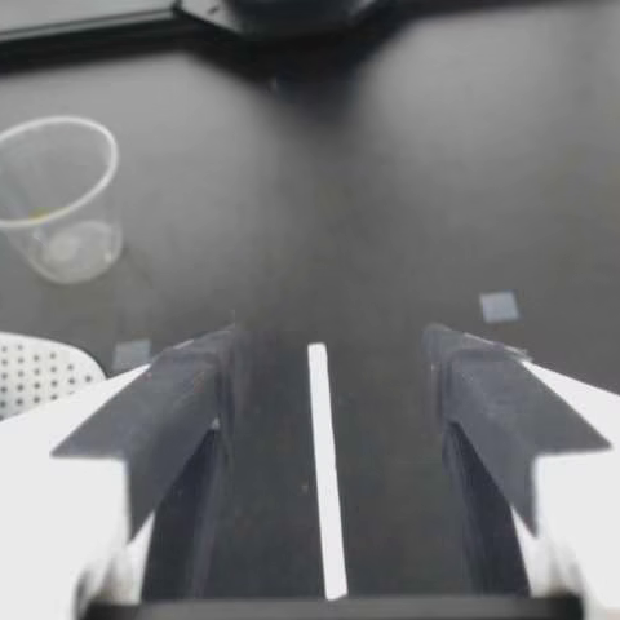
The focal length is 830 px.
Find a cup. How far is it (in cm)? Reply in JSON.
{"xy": [35, 184], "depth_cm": 50.9}
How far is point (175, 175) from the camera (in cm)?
55.7
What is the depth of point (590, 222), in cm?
49.7
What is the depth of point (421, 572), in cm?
37.5
